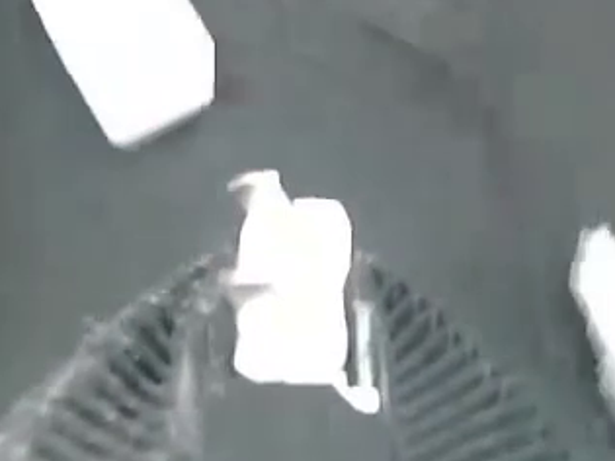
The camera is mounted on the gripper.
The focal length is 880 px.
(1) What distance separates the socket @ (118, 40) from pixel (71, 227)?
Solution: 0.052 m
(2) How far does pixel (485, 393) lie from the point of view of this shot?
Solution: 0.100 m
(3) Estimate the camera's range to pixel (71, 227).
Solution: 0.236 m
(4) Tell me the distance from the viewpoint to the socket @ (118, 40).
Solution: 0.218 m
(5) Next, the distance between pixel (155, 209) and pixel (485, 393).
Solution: 0.154 m
